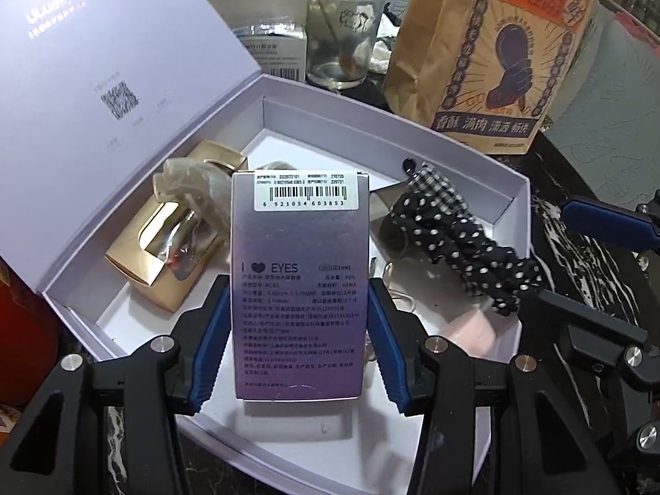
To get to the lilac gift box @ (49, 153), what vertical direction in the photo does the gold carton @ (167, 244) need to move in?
Up.
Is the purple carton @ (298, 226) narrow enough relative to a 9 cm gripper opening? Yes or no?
Yes.
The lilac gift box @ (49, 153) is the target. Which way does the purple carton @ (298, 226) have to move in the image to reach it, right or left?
Left.
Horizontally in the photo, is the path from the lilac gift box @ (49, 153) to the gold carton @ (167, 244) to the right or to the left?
Right.
